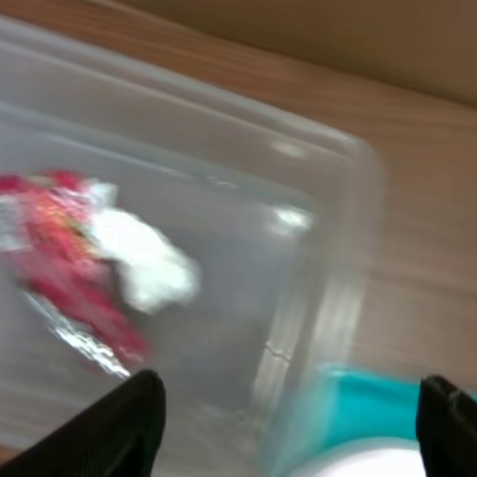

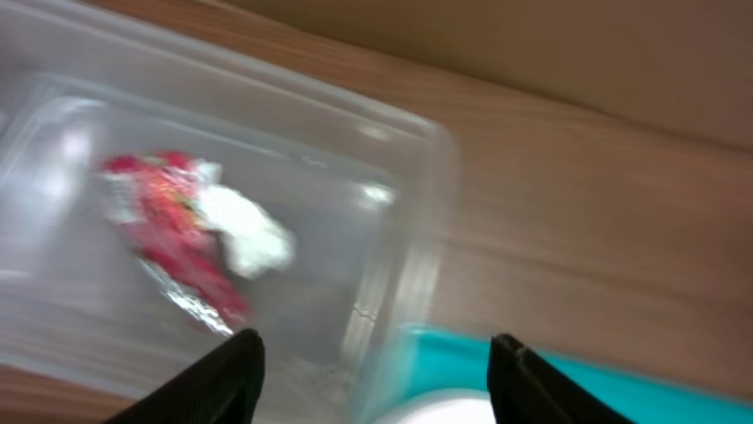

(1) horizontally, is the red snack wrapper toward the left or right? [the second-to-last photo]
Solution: Left.
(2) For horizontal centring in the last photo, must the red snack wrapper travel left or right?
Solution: Right.
